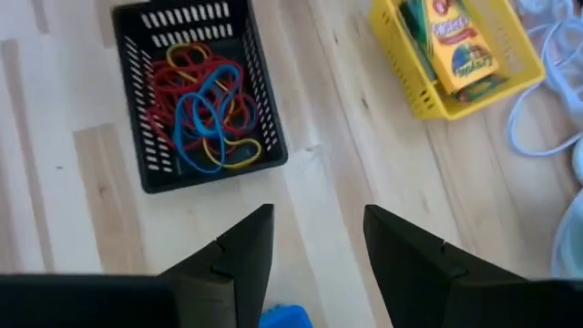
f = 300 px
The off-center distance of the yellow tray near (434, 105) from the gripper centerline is 5 inches to the right.
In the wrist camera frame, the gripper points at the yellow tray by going up.
